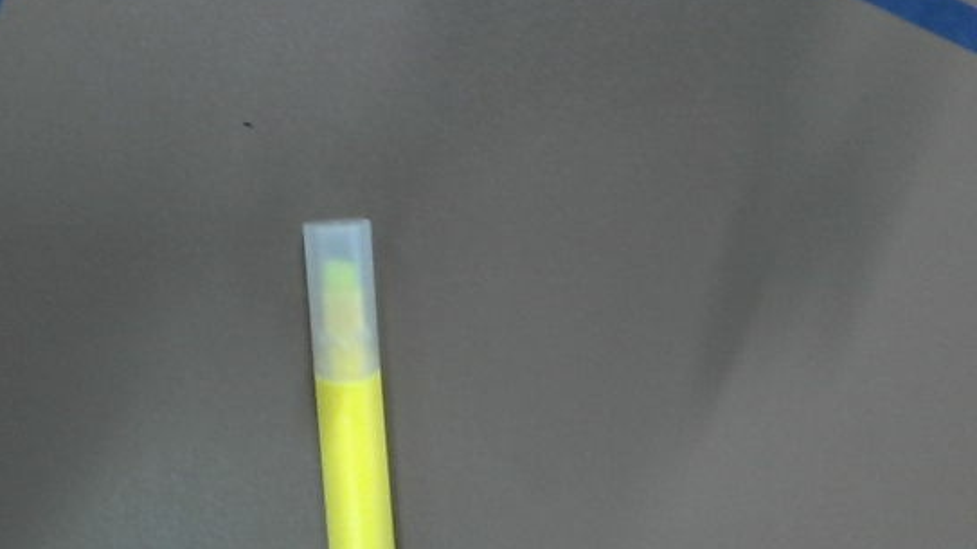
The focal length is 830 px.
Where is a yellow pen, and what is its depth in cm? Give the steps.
Location: (339, 247)
Edge pixels: (318, 433), (383, 428)
Size in pixels = √((383 − 318)² + (433 − 428)²) = 65 px
Real size ≈ 1.5 cm
Distance from the camera = focal length × real size ÷ size in pixels = 830 × 1.5 ÷ 65 = 19.2 cm
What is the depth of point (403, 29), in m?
0.195
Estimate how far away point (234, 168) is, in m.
0.195
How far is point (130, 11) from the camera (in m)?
0.190
